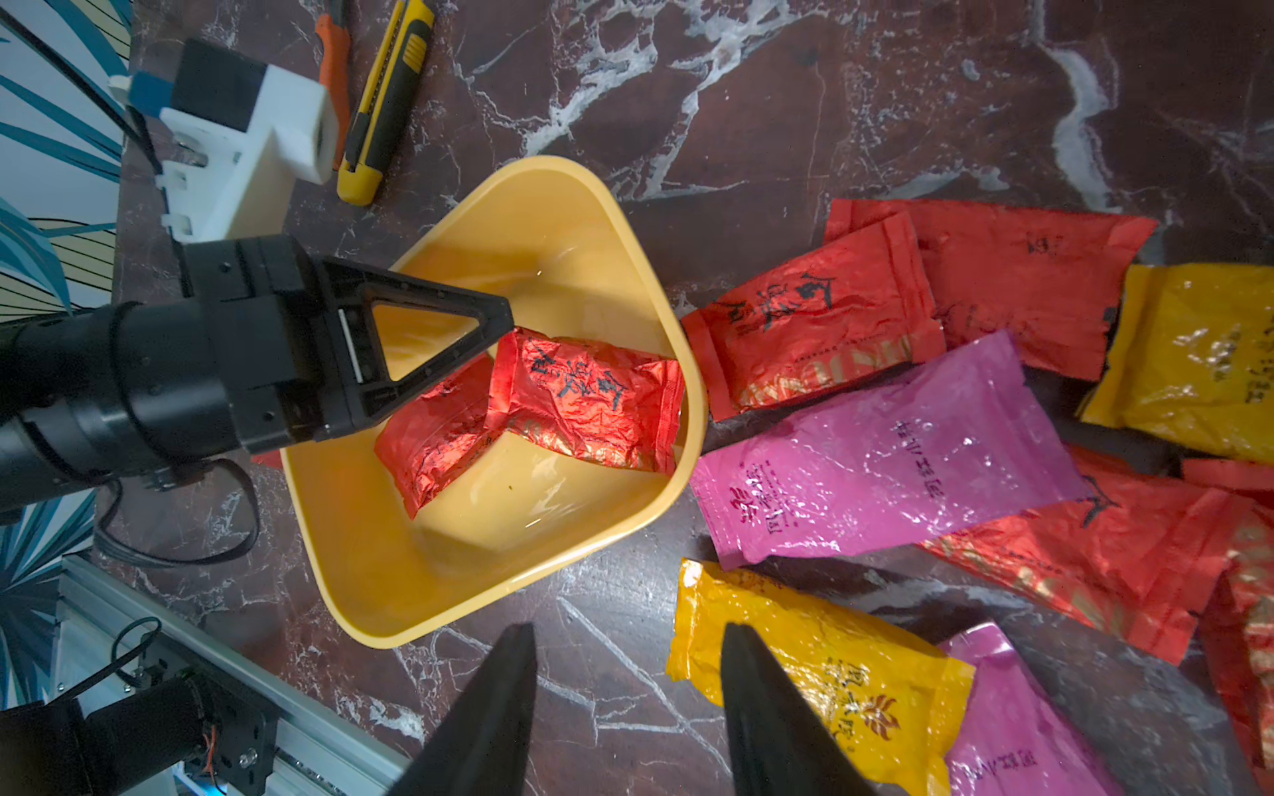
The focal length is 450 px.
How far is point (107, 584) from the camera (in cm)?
48.6
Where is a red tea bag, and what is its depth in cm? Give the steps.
Position in the image: (581, 396)
Opposite edges: (577, 458), (599, 341)
Size in the image = sqrt((599 - 577)**2 + (458 - 341)**2) = 119 px
True size ~ 5.4 cm
Distance = focal length * true size / size in the image = 450 * 5.4 / 119 = 20.4 cm
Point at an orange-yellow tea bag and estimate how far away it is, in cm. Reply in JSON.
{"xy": [882, 686], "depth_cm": 17.5}
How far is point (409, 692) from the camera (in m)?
0.315
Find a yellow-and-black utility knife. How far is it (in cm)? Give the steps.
Position in the image: (378, 123)
Opposite edges: (363, 93), (410, 111)
Size in the image = sqrt((410 - 363)**2 + (111 - 93)**2) = 50 px
True size ~ 3.4 cm
Distance = focal length * true size / size in the image = 450 * 3.4 / 50 = 30.6 cm
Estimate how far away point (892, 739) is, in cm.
17.3
